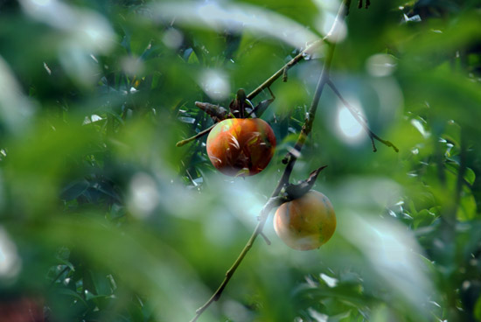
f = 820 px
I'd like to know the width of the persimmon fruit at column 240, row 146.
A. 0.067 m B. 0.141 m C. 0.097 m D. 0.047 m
D.
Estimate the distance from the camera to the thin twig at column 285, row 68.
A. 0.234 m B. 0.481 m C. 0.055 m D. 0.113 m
B.
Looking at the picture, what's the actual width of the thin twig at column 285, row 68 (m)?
0.003 m
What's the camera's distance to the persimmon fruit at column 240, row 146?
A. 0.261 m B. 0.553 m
B.
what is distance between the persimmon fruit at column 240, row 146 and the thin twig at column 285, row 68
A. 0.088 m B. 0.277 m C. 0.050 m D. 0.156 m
A.
